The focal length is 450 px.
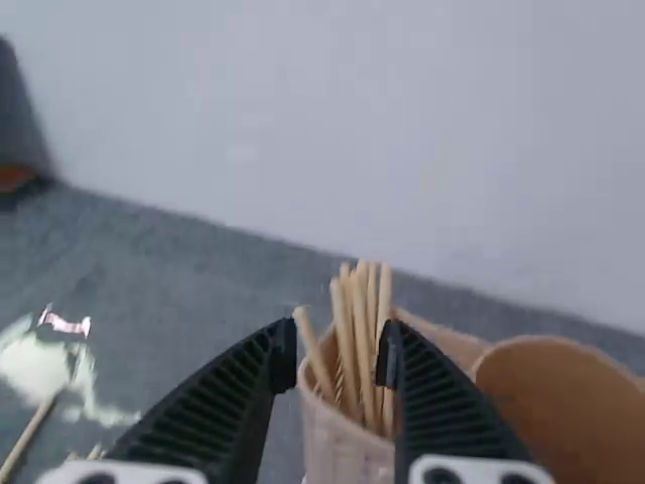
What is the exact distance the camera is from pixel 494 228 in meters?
0.437

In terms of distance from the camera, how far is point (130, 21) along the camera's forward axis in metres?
0.414

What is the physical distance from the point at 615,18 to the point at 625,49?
0.076ft

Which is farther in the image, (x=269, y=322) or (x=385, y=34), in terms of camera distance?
(x=269, y=322)

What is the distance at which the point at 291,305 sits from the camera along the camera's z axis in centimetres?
44.0

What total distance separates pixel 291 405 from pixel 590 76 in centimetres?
33.6

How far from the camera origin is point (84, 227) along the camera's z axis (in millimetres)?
502

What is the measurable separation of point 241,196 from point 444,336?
0.323 meters

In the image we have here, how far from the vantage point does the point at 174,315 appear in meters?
0.422

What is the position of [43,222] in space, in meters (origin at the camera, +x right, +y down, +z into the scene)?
(-0.319, -0.022, 0.503)

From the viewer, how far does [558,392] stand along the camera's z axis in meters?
0.218

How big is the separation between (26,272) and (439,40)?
435 millimetres

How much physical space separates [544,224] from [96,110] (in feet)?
1.547

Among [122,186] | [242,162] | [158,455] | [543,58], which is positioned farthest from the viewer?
[122,186]

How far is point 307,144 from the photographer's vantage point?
0.439 m

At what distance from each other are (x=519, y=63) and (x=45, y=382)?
1.454 feet

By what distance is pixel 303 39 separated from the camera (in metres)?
0.379

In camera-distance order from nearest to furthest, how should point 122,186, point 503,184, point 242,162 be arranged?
point 503,184
point 242,162
point 122,186

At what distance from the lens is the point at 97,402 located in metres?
0.354

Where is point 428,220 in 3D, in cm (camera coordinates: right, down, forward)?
(9.6, -2.2, 45.4)

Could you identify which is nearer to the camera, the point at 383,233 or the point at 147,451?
the point at 147,451

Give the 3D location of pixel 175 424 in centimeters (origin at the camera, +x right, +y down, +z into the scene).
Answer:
(-2.9, 3.4, 8.6)

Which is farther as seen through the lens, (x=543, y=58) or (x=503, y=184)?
(x=503, y=184)
